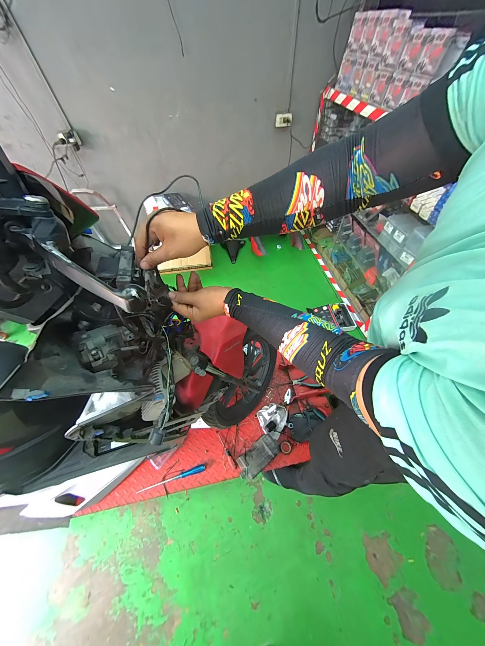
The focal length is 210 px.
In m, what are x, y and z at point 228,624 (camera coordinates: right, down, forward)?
(-0.052, 1.159, 0.807)

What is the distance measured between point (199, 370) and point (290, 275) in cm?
163.5

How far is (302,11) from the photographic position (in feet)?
3.908

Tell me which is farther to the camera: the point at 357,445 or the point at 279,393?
the point at 279,393

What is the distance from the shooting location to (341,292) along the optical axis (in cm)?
168.7

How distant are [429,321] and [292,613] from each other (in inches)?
52.08

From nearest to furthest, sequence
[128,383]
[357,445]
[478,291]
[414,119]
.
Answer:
[478,291] → [414,119] → [128,383] → [357,445]

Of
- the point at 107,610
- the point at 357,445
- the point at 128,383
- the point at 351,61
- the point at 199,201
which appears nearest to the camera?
the point at 128,383

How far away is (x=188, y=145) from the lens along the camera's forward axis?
1650mm

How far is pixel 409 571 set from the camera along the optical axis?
3.049 feet

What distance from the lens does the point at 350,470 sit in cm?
51.6

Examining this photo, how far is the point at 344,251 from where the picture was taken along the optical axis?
1725 millimetres

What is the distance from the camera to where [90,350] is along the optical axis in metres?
0.335

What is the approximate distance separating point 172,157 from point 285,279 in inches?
54.14

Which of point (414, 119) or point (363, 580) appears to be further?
point (363, 580)

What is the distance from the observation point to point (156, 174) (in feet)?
5.765

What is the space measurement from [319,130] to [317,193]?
1866 millimetres

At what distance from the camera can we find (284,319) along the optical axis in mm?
360

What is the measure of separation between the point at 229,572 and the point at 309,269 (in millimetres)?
2028

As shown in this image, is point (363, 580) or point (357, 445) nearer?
point (357, 445)

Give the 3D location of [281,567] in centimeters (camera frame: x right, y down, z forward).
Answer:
(16.3, 103.1, 88.2)

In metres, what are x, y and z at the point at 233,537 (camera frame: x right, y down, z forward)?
(-0.039, 0.956, 0.933)

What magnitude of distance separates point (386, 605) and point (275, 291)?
182.4 centimetres
